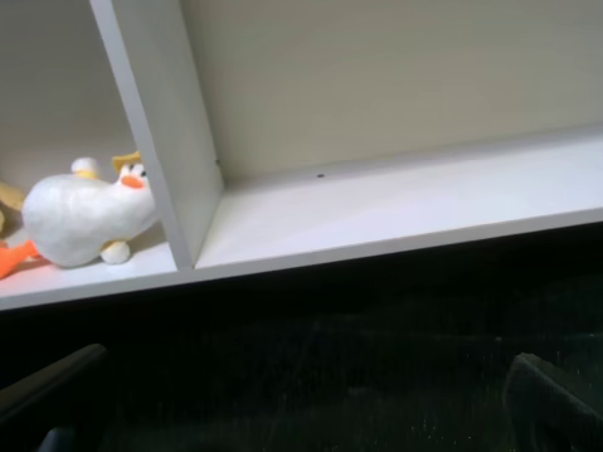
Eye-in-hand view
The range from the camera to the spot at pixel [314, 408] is 294 millimetres.
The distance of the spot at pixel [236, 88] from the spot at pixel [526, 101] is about 329 millimetres.
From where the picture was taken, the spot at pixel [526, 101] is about 466 millimetres away.
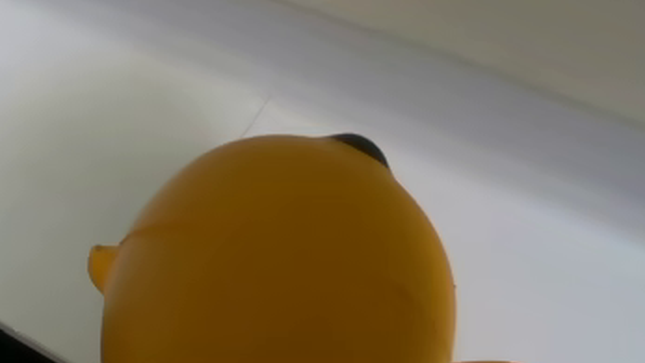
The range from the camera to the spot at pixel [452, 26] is 272 millimetres.
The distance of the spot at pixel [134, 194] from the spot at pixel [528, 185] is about 151 millimetres.
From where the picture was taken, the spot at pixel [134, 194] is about 224 millimetres away.
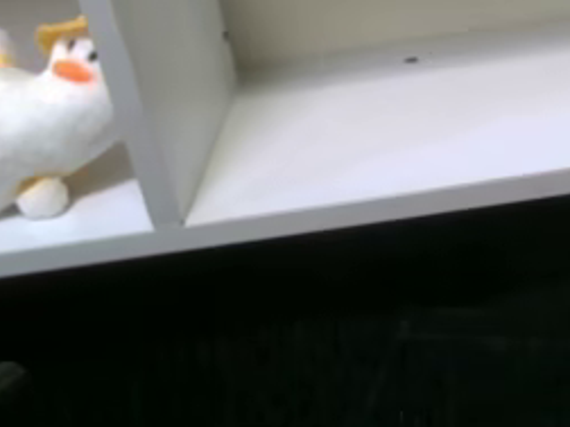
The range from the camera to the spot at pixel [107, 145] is 365 millimetres.
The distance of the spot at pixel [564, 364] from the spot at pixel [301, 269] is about 163 millimetres.
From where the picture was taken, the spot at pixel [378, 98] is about 408 millimetres away.
